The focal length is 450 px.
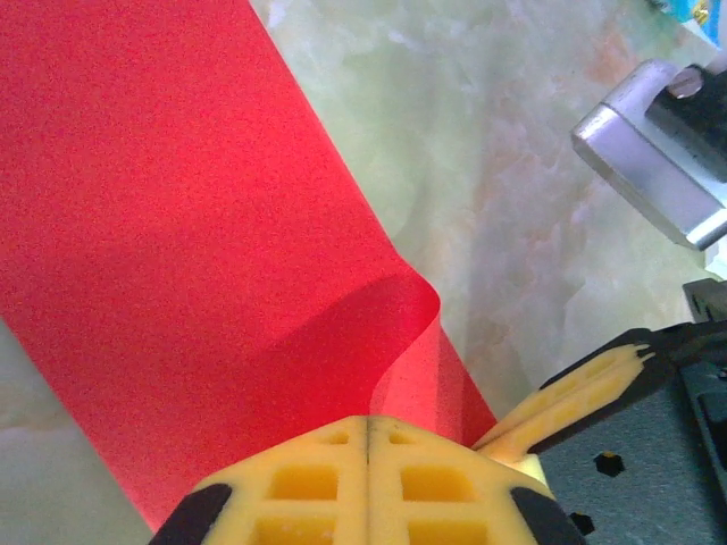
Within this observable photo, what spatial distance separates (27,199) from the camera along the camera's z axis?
101 millimetres

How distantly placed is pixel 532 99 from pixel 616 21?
0.11 meters

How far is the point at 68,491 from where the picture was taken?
94 millimetres

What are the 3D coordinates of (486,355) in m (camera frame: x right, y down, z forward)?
(0.044, 0.030, 0.158)

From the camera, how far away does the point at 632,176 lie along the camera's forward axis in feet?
0.32

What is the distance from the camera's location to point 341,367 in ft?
0.42

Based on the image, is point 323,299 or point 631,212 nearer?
point 323,299

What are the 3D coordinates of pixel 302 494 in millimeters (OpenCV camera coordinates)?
(-10, 36, 72)

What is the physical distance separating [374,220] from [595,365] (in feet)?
0.27

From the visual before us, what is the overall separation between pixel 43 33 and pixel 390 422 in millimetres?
124

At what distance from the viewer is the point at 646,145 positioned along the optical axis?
95mm

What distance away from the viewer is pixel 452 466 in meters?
0.07

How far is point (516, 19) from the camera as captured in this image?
209 millimetres

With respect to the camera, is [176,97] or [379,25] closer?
[176,97]

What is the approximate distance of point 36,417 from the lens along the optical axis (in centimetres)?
9.4

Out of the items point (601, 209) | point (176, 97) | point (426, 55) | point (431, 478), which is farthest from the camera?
point (601, 209)

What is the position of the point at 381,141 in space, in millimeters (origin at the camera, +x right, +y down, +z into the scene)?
(6, -45, 155)

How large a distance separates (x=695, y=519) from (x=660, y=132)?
0.271ft

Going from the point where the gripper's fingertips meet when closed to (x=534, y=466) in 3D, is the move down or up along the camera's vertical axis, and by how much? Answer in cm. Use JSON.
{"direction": "down", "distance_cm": 1.7}

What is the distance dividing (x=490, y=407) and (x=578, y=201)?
10.9 centimetres

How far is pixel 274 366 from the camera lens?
0.12 m

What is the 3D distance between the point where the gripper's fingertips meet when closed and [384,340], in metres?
0.04

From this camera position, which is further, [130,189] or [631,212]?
[631,212]

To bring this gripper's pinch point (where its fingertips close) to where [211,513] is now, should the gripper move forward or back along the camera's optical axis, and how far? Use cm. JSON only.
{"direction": "back", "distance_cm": 3.8}

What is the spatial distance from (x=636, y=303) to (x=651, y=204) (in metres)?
0.13

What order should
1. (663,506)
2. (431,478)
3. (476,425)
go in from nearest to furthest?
(431,478) → (663,506) → (476,425)

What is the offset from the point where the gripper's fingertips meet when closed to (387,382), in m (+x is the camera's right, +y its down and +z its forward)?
(0.006, 0.004, 0.040)
